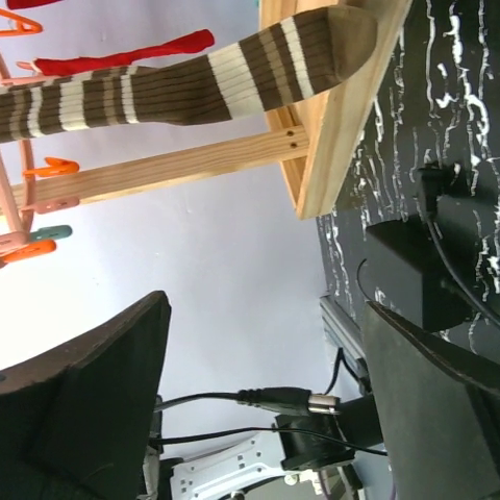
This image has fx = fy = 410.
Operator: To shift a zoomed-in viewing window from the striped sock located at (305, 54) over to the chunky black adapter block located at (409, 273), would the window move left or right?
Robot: Right.
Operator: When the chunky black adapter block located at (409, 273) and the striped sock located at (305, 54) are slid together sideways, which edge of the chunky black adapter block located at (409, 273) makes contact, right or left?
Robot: Left.
